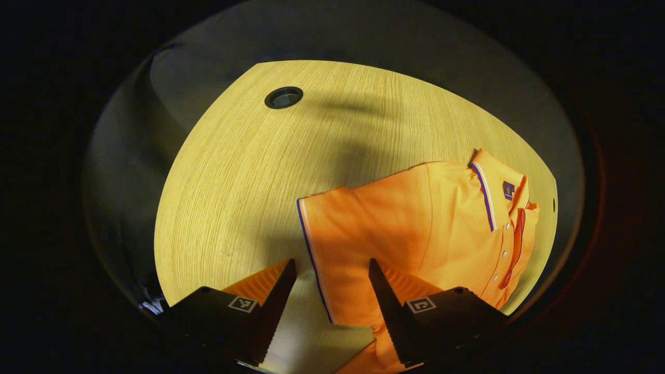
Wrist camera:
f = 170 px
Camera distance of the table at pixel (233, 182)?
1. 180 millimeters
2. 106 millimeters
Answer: 1. 180 millimeters
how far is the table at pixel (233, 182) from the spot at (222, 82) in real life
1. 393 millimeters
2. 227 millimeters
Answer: 1. 393 millimeters
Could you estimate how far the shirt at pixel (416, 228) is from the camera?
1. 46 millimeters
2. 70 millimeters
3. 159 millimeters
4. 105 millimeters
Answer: 3. 159 millimeters
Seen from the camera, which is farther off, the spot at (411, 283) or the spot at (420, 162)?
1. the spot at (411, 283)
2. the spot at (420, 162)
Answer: 2. the spot at (420, 162)
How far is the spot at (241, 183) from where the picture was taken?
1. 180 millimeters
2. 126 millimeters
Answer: 1. 180 millimeters
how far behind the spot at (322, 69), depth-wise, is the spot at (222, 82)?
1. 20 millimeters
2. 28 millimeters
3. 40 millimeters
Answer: 3. 40 millimeters
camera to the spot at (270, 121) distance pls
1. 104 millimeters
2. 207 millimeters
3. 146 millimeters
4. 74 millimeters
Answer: 2. 207 millimeters
